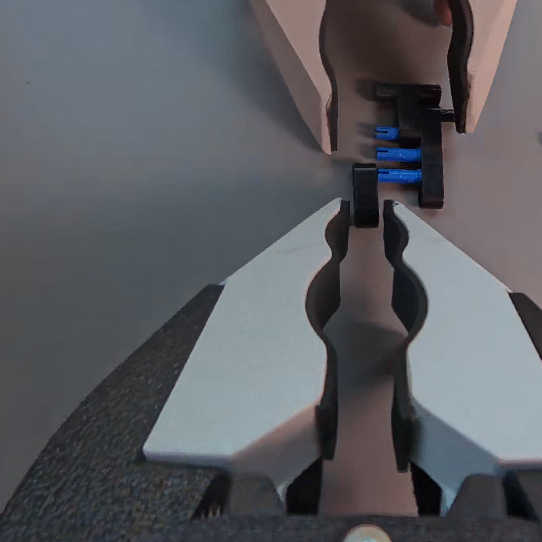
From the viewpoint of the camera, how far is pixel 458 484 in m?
0.069

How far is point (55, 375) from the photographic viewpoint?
0.516 feet

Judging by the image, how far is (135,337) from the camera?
157 mm

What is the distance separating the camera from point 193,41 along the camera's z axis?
0.164 m

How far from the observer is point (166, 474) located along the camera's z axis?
6.8 centimetres

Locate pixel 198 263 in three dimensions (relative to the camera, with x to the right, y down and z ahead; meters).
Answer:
(-0.022, -0.003, 0.157)

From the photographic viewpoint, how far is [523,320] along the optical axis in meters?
0.079

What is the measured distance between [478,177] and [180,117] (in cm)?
11.0

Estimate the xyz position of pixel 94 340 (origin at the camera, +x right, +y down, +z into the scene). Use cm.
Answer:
(-5.3, 2.1, 15.8)

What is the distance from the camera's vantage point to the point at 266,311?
92 mm

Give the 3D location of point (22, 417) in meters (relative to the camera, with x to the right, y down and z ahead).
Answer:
(-0.071, 0.043, 0.157)

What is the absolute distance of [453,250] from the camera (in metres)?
0.101

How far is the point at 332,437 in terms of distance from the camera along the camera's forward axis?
0.264ft
